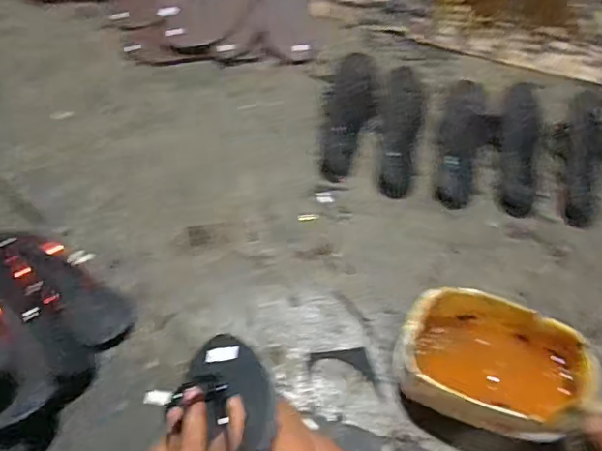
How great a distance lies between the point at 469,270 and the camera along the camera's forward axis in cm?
73.3

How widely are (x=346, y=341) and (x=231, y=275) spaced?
0.563ft

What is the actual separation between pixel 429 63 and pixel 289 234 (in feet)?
1.39

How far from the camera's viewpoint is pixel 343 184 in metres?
0.79

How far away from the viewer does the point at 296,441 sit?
19.24 inches

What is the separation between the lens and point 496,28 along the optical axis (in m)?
0.98

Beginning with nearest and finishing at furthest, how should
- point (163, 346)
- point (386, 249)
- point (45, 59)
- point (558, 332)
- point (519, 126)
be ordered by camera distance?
1. point (558, 332)
2. point (163, 346)
3. point (386, 249)
4. point (519, 126)
5. point (45, 59)

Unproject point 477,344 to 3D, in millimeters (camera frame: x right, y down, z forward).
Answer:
(205, 138, 628)

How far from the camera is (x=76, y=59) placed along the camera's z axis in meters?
0.94

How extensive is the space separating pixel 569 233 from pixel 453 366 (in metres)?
0.28

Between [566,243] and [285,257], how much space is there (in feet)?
1.28

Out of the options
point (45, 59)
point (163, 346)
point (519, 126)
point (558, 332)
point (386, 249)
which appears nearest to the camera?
point (558, 332)

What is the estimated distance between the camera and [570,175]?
0.79 metres

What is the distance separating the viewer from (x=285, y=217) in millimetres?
760

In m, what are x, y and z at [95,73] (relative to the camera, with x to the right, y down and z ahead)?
(-0.351, -0.260, 0.922)

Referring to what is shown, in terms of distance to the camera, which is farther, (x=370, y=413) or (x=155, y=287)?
(x=155, y=287)

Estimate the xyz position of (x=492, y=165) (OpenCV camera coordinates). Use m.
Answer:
(0.287, -0.089, 0.812)

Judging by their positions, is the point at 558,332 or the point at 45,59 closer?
the point at 558,332

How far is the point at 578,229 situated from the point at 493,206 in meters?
0.12

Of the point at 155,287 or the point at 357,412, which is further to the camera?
the point at 155,287

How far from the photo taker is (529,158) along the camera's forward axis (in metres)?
0.81

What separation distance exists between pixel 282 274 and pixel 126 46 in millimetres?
525

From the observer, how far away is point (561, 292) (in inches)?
27.82
